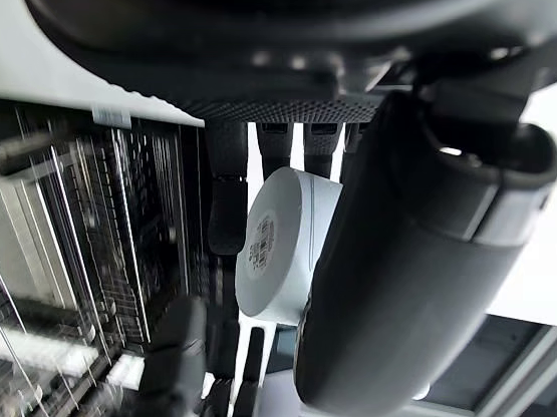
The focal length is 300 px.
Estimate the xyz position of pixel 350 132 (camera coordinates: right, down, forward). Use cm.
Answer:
(3.2, -3.4, 13.1)

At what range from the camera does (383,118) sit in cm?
4.5

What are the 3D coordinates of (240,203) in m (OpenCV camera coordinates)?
(-0.017, -0.002, 0.134)

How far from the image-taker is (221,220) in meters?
0.134

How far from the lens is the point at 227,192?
135 millimetres

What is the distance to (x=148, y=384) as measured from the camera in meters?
0.152

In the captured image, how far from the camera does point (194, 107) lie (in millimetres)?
80

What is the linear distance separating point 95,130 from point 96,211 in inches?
5.63

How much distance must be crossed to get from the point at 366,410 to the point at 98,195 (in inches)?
21.28

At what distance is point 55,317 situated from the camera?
0.674 meters

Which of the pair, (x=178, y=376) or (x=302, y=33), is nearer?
(x=302, y=33)

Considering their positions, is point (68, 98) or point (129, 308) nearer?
point (68, 98)

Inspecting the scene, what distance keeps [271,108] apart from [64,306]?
0.755m

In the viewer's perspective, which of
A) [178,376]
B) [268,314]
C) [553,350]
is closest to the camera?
[268,314]

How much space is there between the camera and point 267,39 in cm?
4.2

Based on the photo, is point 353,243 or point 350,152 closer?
point 353,243

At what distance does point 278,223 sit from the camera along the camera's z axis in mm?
114

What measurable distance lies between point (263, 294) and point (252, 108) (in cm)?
6.6

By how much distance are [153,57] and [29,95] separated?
52.5 centimetres

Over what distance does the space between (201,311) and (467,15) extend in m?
0.168

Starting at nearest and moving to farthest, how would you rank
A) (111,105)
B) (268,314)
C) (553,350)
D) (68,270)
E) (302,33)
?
(302,33), (268,314), (111,105), (68,270), (553,350)

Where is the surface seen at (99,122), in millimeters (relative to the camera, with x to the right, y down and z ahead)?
(-253, -122, 440)

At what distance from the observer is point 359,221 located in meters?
0.048
